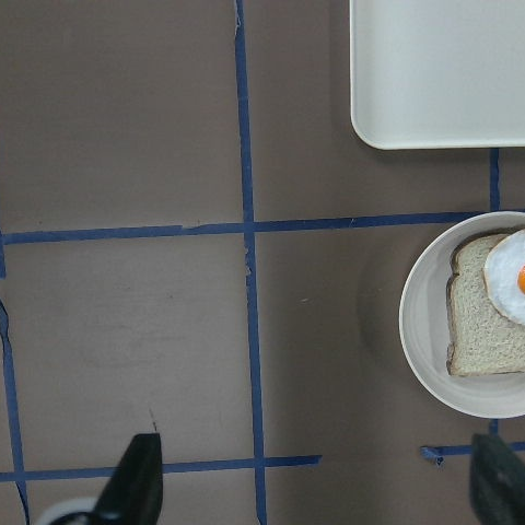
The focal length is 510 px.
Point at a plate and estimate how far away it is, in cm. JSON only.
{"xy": [502, 394], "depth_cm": 50.2}
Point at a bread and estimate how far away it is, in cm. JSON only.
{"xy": [490, 343], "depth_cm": 48.8}
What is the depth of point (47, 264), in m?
0.488
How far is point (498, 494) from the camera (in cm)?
12.8
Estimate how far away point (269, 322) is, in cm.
50.1
